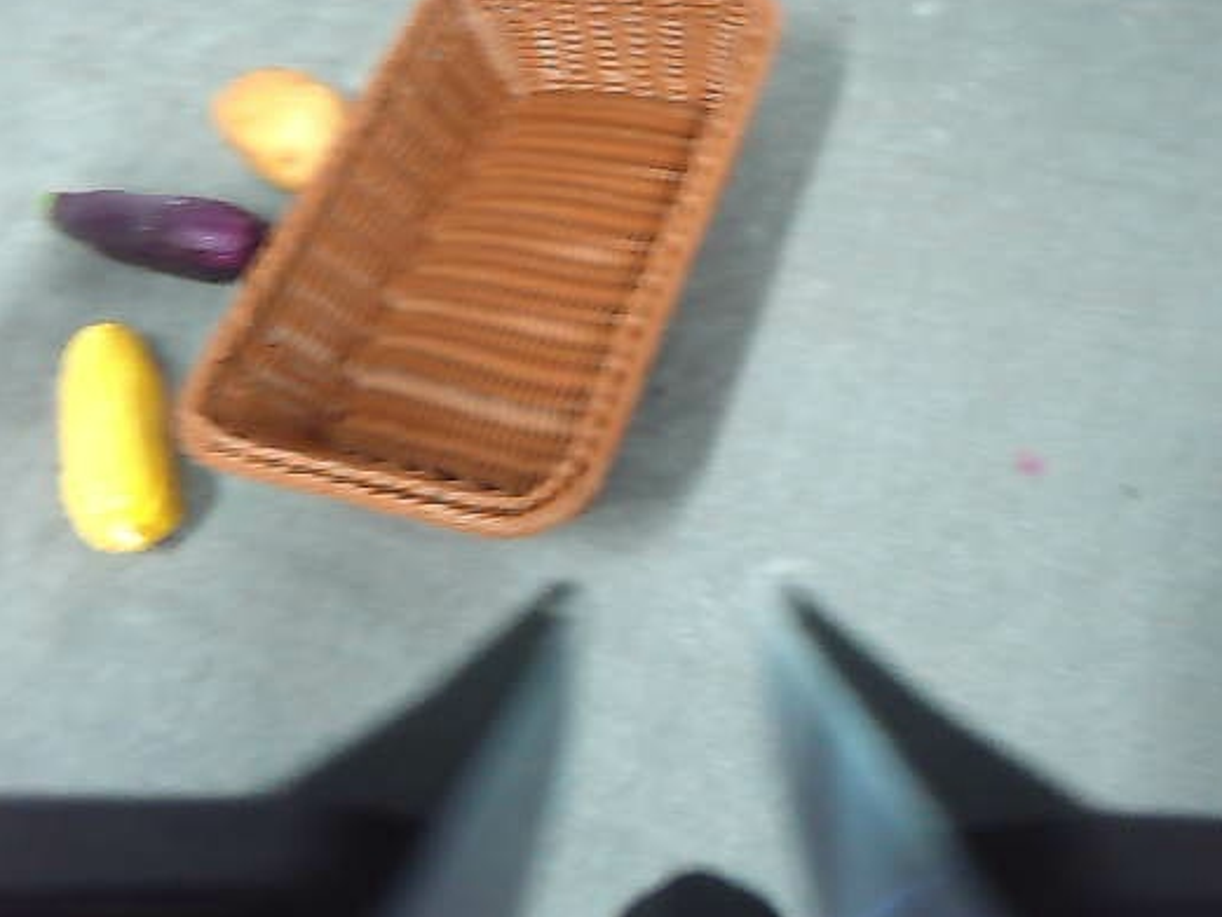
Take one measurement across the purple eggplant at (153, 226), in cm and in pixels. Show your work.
True size ~ 3.7 cm
Edge pixels: (145, 266), (160, 195)
Apparent size = sqrt((160 - 145)**2 + (266 - 195)**2) = 73 px
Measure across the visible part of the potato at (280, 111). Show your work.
True size ~ 5.2 cm
Edge pixels: (248, 161), (305, 75)
Apparent size = sqrt((305 - 248)**2 + (161 - 75)**2) = 103 px
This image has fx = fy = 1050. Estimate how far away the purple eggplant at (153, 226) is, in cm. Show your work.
Distance = focal length * true size / apparent size = 1050 * 3.7 / 73 = 53.2 cm
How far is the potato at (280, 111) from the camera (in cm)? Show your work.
Distance = focal length * true size / apparent size = 1050 * 5.2 / 103 = 53.0 cm
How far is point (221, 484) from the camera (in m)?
0.486
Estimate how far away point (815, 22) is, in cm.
55.0
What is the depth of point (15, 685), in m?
0.455
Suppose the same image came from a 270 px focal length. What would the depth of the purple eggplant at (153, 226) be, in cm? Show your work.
Distance = focal length * true size / apparent size = 270 * 3.7 / 73 = 13.7 cm
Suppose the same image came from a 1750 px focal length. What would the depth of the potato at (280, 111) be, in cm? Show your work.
Distance = focal length * true size / apparent size = 1750 * 5.2 / 103 = 88.3 cm
